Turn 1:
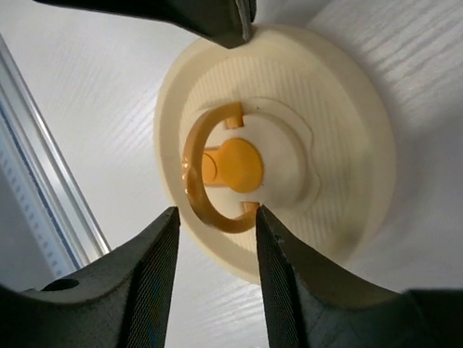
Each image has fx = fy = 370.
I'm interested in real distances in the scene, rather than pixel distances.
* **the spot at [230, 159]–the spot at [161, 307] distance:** 0.07 m
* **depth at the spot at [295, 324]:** 0.07 m
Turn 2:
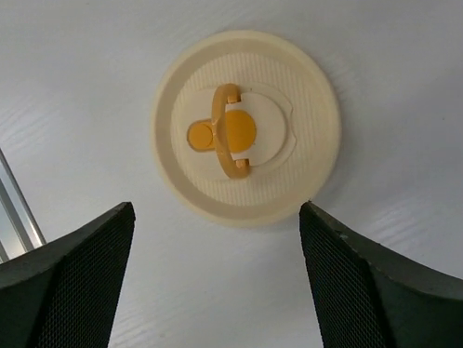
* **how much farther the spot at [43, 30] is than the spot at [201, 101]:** 0.04 m
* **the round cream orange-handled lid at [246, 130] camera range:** 0.21 m
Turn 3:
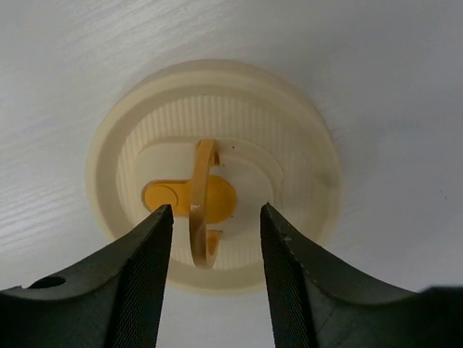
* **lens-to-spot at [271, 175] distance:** 0.16 m
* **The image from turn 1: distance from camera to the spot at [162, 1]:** 0.12 m
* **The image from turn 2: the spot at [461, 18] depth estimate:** 0.19 m
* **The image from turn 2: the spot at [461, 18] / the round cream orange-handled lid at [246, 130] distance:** 0.13 m
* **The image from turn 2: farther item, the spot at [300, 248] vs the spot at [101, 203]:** The spot at [101, 203]
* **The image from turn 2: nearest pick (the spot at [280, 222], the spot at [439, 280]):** The spot at [439, 280]
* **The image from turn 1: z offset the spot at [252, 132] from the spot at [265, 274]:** 0.04 m
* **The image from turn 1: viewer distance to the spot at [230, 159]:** 0.16 m
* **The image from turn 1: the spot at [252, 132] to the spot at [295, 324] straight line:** 0.09 m
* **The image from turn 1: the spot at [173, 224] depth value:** 0.13 m
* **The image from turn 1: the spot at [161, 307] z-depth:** 0.11 m
